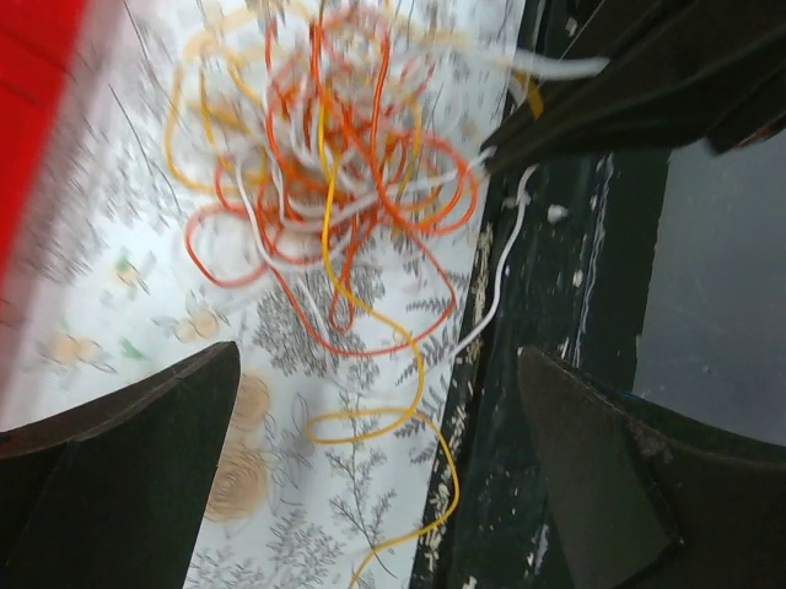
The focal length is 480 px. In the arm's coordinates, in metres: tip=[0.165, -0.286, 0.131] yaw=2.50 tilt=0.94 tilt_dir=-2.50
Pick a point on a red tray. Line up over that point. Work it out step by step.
Red tray: pixel (39, 30)
Going straight down, the gripper lands at: (306, 336)
Offset right in the image ~ -0.109 m
Offset up in the image ~ 0.117 m
Image right, in the arm's axes = (cos(yaw), sin(yaw)) = (cos(2.50), sin(2.50)) = (-0.801, 0.598)
Image up, in the arm's axes = (-sin(yaw), cos(yaw)) = (-0.598, -0.801)
Move = offset right * image right + offset up * image up = -0.109 * (-0.801, 0.598) + 0.117 * (-0.598, -0.801) = (0.017, -0.159) m
Target = tip + move = (0.165, -0.286) + (0.017, -0.159) = (0.182, -0.445) m
Length of the move = sqrt(0.017**2 + (-0.159)**2) = 0.160 m
Already lined up (within 0.02 m)? 0.160 >= 0.02, so no
